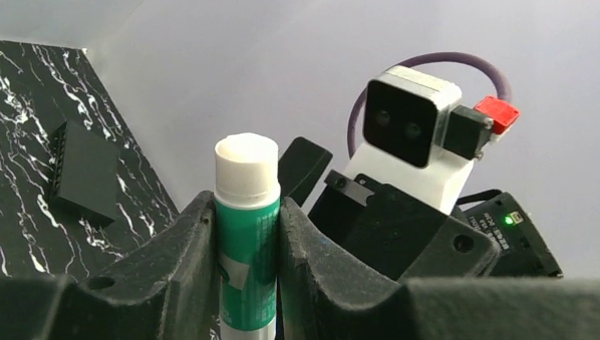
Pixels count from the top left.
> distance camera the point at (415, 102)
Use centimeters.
Approximately 21.8 cm.
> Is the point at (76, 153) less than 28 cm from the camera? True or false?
False.
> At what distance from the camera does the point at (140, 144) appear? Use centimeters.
The point at (140, 144) sits about 85.9 cm away.
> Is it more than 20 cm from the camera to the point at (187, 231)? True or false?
False.
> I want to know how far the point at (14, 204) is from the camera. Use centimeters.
Its depth is about 53.1 cm.
